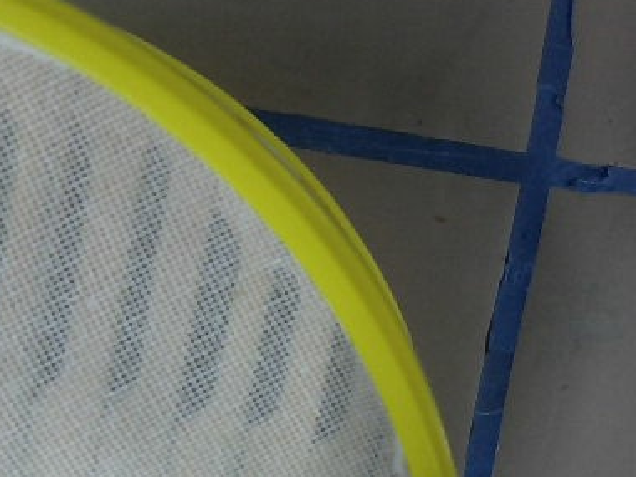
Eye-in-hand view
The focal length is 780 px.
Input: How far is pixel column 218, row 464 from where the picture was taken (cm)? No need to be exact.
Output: Depth: 16 cm.
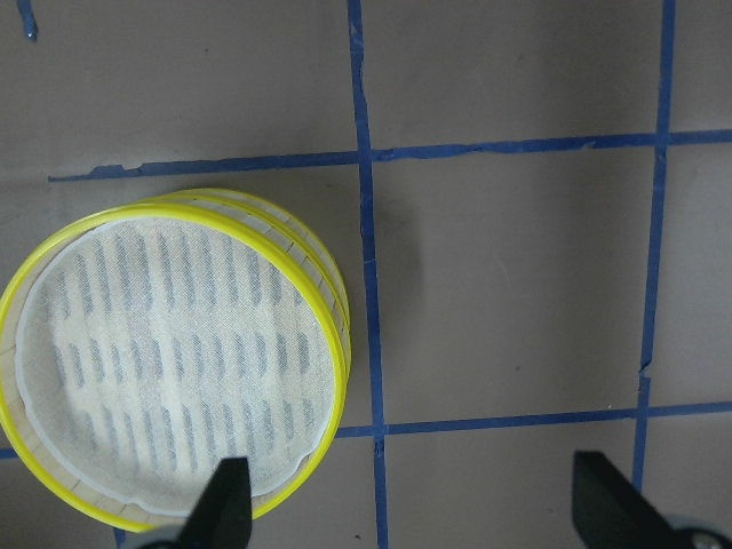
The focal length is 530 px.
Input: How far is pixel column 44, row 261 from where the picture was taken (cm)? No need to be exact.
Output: Depth: 32 cm.
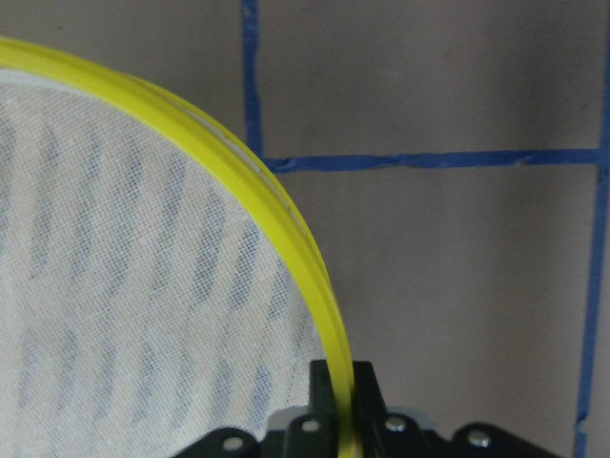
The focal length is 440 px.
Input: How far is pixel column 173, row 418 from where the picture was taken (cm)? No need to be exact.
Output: Depth: 17 cm.
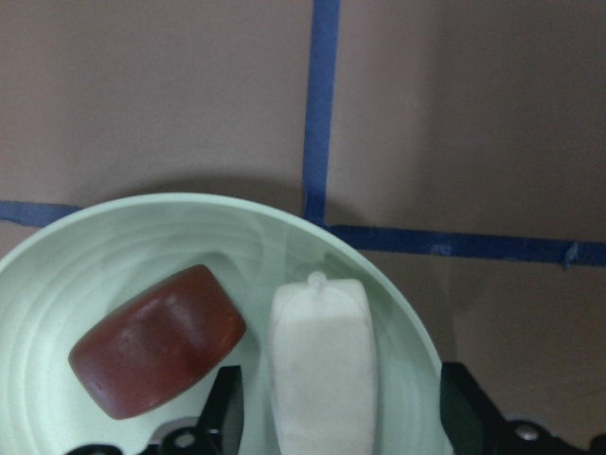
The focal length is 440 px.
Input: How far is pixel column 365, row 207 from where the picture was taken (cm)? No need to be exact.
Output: Depth: 18 cm.
